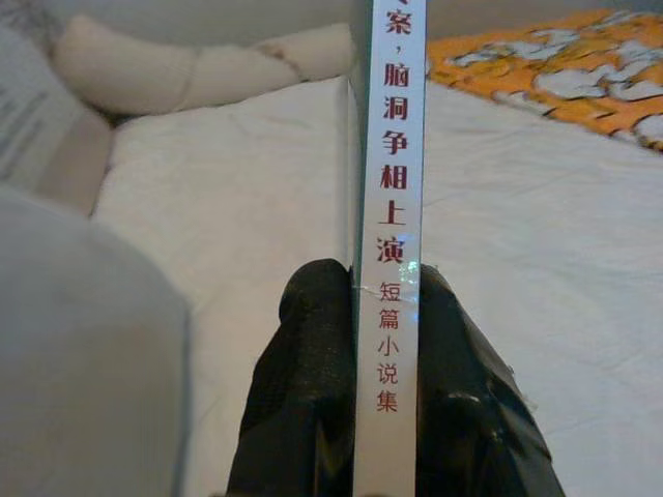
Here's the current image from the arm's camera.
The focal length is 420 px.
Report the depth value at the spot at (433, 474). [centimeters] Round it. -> I'd estimate 6cm.
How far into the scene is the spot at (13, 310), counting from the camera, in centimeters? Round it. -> Somewhere near 20cm.
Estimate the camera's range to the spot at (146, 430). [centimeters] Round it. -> Estimated at 24cm.
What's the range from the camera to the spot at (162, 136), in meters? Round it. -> 0.84m.
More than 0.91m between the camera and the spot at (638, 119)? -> No.
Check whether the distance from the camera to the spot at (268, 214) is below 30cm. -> No.
